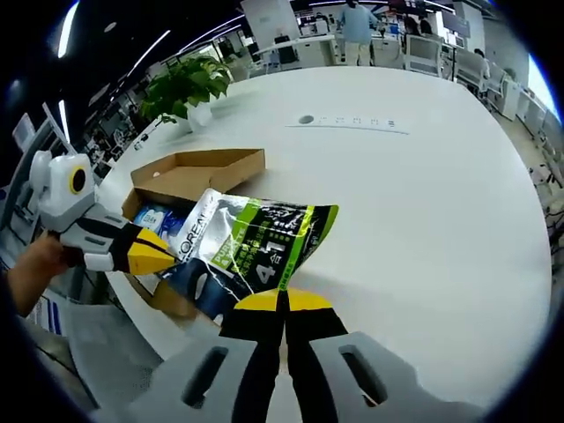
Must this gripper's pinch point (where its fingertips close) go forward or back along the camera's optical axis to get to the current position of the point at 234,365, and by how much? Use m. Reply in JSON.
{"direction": "back", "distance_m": 0.084}

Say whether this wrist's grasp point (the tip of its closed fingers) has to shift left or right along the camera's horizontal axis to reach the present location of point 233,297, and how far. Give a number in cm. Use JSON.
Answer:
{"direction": "left", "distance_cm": 5.0}

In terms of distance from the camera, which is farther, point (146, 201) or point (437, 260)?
point (146, 201)

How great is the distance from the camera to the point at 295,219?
5.91 inches

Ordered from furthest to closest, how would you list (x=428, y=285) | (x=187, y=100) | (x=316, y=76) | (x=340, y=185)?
1. (x=316, y=76)
2. (x=187, y=100)
3. (x=340, y=185)
4. (x=428, y=285)

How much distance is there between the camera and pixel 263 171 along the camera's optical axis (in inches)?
14.22

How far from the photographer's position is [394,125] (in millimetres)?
338

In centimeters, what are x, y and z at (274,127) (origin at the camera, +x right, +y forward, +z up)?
(-2.2, 45.1, 21.1)

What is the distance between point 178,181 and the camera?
0.337 meters

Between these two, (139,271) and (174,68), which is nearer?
(139,271)

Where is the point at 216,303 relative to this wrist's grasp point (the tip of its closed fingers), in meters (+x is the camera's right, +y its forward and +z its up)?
(-0.066, 0.004, -0.023)

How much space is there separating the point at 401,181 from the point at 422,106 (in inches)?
13.36

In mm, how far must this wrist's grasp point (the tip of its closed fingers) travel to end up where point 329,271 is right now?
106

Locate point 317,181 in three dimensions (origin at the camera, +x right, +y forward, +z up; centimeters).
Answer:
(5.8, 30.7, 4.4)

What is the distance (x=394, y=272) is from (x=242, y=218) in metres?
0.190

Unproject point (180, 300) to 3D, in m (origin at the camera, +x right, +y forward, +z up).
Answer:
(-0.137, 0.198, -0.122)

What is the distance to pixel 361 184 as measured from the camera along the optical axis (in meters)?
0.278

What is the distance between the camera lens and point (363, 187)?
274 mm

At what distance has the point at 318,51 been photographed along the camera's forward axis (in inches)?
80.61

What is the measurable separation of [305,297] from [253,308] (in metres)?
0.029

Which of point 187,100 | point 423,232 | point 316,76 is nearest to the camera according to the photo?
point 423,232

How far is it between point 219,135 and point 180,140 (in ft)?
0.816

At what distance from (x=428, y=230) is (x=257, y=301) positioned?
0.811 feet

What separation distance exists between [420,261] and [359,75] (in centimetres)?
72.6

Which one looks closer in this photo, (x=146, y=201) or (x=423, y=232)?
(x=423, y=232)

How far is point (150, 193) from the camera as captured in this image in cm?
31.5

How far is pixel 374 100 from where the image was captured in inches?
16.41
